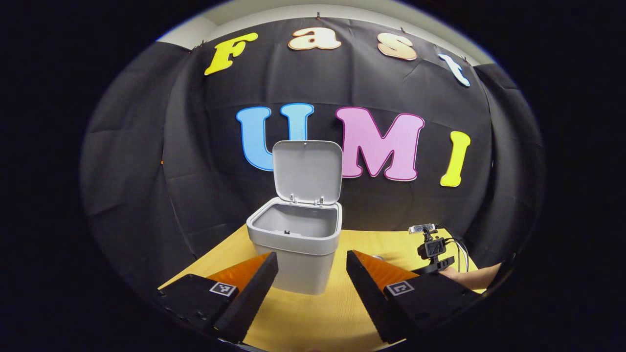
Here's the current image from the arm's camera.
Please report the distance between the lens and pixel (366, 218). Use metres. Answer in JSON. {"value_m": 0.715}
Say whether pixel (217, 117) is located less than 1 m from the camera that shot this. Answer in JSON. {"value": true}
